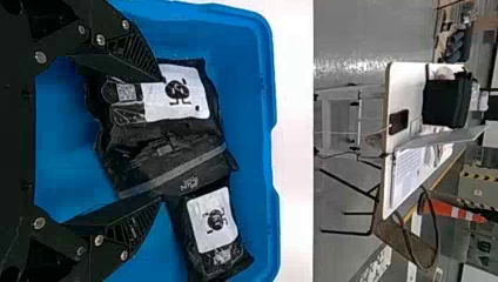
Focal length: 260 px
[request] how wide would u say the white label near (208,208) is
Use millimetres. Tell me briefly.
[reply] The physical width of the white label near (208,208) comes out to 49 millimetres.
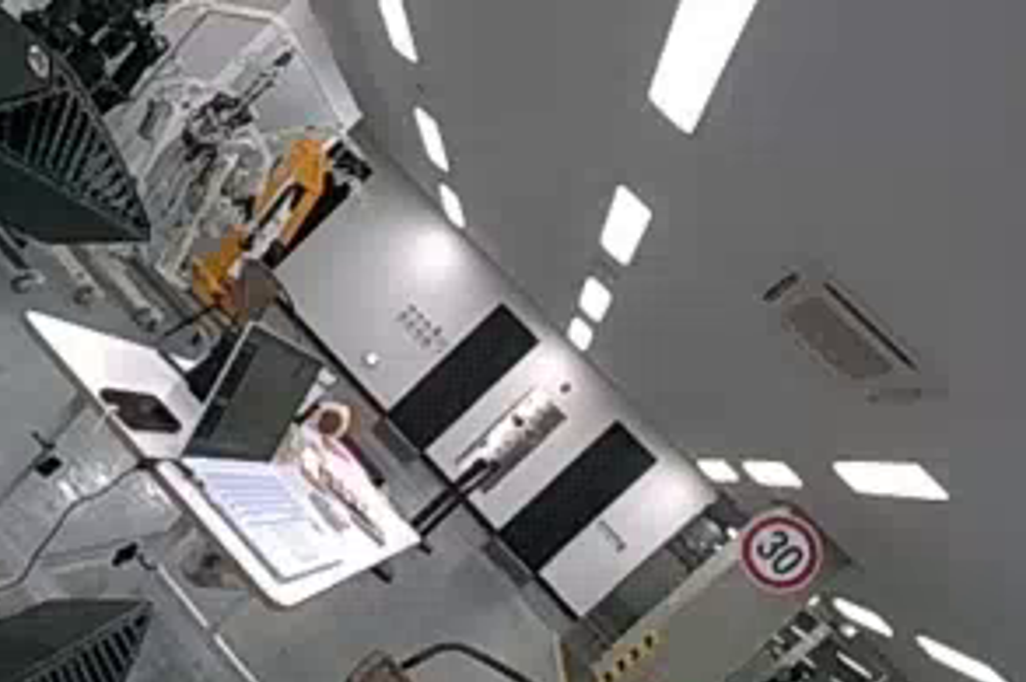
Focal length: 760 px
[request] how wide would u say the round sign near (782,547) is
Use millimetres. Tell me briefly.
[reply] The physical width of the round sign near (782,547) comes out to 447 millimetres.
